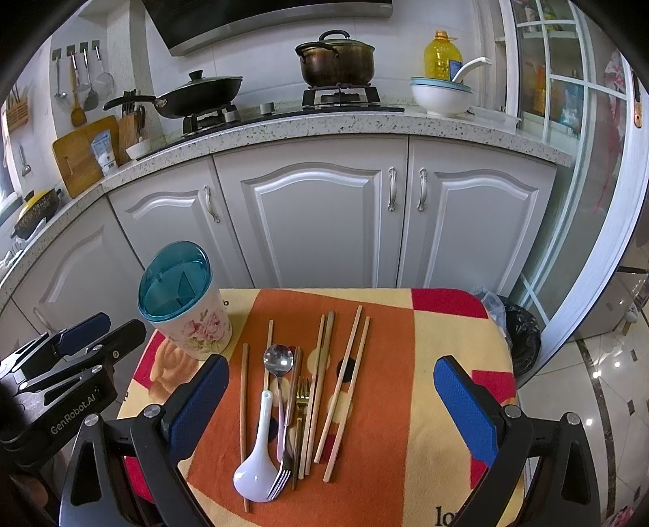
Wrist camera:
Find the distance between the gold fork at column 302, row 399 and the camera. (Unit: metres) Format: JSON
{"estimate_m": 0.285}
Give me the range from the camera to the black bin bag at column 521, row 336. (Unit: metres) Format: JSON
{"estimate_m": 0.599}
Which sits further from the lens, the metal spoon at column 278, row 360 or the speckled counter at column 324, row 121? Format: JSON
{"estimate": "speckled counter"}
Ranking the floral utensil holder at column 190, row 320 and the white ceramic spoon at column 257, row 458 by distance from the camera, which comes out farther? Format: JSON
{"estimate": "floral utensil holder"}
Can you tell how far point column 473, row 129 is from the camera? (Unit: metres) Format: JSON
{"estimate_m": 0.372}
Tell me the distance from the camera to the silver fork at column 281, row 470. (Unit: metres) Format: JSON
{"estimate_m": 0.213}
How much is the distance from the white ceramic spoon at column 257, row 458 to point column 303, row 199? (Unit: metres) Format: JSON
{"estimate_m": 0.519}
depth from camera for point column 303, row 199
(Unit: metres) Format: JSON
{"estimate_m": 0.558}
